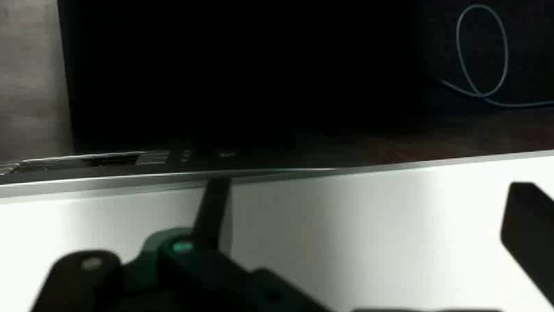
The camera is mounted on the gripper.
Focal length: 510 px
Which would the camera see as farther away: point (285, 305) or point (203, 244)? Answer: Point (203, 244).
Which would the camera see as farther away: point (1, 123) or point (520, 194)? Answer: Point (1, 123).
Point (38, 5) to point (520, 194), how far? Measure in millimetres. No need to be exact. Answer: 1060 millimeters.
